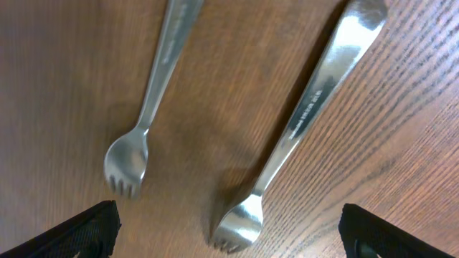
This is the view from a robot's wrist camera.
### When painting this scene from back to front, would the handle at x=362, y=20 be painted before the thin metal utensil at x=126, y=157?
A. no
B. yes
A. no

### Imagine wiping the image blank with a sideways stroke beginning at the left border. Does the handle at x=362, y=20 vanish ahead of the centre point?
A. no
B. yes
A. no

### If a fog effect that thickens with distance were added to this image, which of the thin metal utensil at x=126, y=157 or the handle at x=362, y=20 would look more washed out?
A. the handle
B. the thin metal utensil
B. the thin metal utensil

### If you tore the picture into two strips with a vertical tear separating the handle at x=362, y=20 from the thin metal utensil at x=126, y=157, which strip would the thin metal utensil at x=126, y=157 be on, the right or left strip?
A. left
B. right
A. left

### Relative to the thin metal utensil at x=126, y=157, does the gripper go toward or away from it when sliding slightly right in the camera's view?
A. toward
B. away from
B. away from

